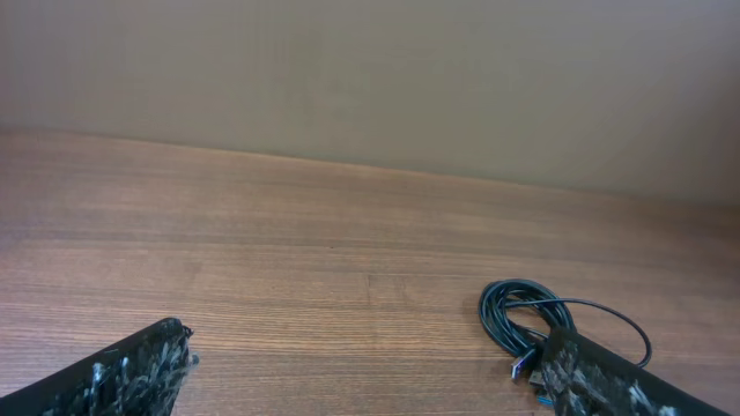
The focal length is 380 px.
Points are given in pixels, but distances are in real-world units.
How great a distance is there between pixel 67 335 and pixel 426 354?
27.2cm

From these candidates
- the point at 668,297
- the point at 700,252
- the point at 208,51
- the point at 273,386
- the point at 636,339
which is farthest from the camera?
the point at 700,252

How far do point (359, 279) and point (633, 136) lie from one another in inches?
24.25

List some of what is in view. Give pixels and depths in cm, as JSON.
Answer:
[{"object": "plain wall", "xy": [370, 80], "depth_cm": 57.9}]

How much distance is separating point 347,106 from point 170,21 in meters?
0.270

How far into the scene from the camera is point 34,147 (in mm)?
499

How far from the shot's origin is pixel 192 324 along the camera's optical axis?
29.9 cm

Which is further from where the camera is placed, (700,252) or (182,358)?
(700,252)

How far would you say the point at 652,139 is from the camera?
2.274ft

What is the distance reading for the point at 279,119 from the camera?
59.5 cm

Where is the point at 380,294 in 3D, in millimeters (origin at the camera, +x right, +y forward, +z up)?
(10, 367, -83)

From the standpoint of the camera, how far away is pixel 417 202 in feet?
1.811

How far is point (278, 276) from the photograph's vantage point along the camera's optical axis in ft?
1.194

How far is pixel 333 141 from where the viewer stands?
62.4 cm

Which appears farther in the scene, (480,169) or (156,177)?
(480,169)

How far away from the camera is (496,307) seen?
0.353 m

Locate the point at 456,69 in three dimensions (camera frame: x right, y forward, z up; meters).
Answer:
(0.134, 0.586, 0.218)

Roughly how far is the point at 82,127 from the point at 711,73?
1033 millimetres
